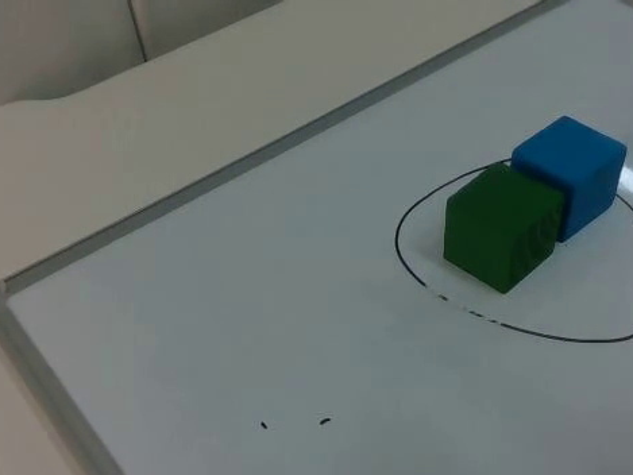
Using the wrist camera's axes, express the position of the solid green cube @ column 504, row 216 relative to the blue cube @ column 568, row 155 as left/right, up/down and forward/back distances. 45mm left / 41mm down / 30mm back.
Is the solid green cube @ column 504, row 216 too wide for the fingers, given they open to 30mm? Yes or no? Yes.
